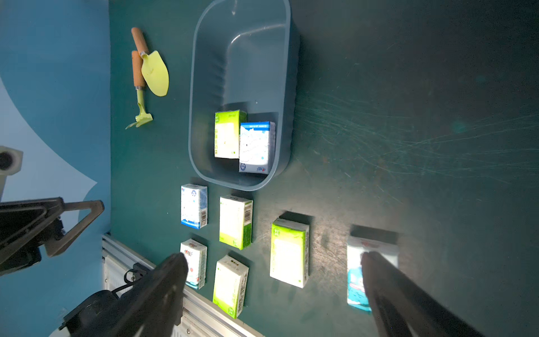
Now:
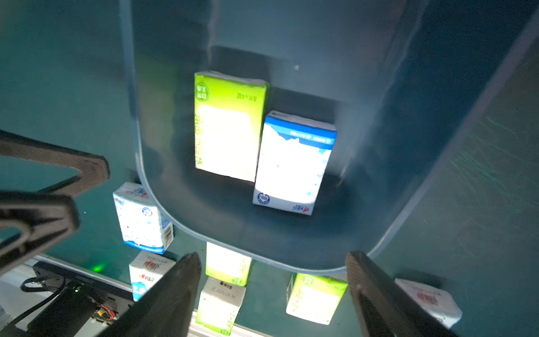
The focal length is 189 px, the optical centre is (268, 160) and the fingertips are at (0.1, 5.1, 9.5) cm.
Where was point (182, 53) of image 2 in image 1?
[212, 106]
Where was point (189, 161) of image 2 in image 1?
[211, 152]
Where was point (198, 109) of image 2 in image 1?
[215, 126]
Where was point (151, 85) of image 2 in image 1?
[199, 120]
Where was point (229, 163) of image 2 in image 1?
[227, 150]
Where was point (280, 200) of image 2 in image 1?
[250, 165]
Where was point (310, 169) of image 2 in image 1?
[260, 143]
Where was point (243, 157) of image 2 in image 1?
[232, 145]
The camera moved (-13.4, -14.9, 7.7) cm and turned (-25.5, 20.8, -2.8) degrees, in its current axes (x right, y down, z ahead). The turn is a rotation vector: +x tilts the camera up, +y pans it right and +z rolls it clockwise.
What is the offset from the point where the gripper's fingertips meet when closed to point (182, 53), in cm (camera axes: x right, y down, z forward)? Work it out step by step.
Match in image 1: (212, 106)
Lens distortion: small
With the camera's turn undone = (212, 106) rotated by (25.5, -20.8, 2.8) degrees = (92, -48)
Parallax in y = -48 − 53 = -101 px
Pixels from centre = -48 − 160 = -208 px
Depth = (focal length × move down − pixels from centre × move ahead) / parallax = (189 × (-14.9) − (-208) × 7.7) / (-101) = (-2816.1 − (-1601.6)) / (-101) = -1214.5 / (-101) = 12.0 cm
Right of the camera ≈ -5.6 cm
Down from the camera ≈ -6.3 cm
Offset = (right, down, depth) − fingertips = (-5.6, -6.3, 12.0) − (0.1, 5.1, 9.5) = (-5.7, -11.4, 2.5) cm
Would closing now pinch that exact spot? no
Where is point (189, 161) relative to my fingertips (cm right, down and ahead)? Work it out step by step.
Match in image 1: (211, 152)
Lens distortion: small
With the camera's turn undone = (211, 152) rotated by (25.5, -20.8, 2.8) degrees = (107, 39)
Parallax in y = 39 − 161 = -122 px
Pixels from centre = 39 − 160 = -121 px
Depth = (focal length × move down − pixels from centre × move ahead) / parallax = (189 × (-14.9) − (-121) × 7.7) / (-122) = (-2816.1 − (-931.7)) / (-122) = -1884.4 / (-122) = 15.4 cm
Right of the camera = (x − centre x) × depth / focal length = (189 − 268) × 15.4 / 189 = -6.4 cm
Down from the camera = (y − centre y) × depth / focal length = (161 − 160) × 15.4 / 189 = 0.1 cm
Offset = (right, down, depth) − fingertips = (-6.4, 0.1, 15.4) − (0.1, 5.1, 9.5) = (-6.5, -5.0, 5.9) cm
Would closing now pinch that exact spot? no
